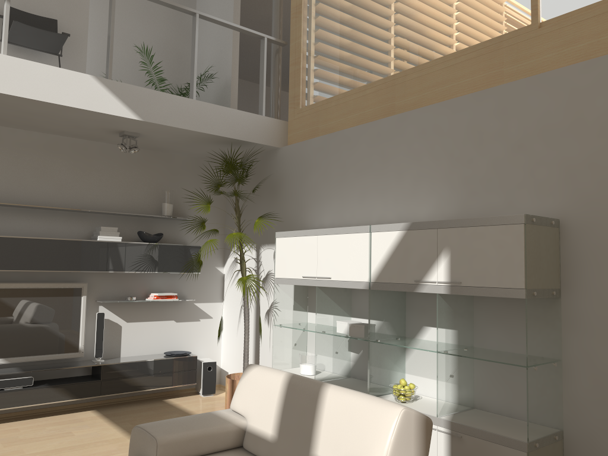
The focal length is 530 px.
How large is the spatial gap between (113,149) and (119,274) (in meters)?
1.33

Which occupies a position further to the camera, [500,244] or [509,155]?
[509,155]

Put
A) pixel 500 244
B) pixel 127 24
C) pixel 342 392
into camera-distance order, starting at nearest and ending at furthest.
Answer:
pixel 342 392 < pixel 500 244 < pixel 127 24

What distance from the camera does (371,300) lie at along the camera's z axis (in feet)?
12.7

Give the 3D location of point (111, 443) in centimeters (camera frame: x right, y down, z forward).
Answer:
(-154, 172, 420)

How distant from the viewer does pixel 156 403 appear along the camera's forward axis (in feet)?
17.9

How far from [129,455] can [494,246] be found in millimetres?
2370

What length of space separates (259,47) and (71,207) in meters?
5.43

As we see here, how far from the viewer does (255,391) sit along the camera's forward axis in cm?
297

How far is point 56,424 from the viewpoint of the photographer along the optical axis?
469 cm

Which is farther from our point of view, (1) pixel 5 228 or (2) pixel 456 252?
(1) pixel 5 228

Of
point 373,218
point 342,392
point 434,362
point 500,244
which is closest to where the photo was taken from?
point 342,392

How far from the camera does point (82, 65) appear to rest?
17.8ft

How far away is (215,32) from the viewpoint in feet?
23.0

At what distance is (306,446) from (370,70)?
3.37 metres

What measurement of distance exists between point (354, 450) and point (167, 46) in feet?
20.9

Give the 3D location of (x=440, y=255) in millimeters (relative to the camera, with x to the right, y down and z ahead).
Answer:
(884, 178, 3402)

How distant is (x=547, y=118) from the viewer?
3.31 meters

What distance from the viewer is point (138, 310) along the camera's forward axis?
18.6 feet

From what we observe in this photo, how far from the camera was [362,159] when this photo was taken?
460 centimetres

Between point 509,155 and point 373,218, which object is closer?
point 509,155

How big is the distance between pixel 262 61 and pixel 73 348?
11.4ft

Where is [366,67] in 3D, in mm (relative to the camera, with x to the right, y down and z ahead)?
(568, -1457, 4777)
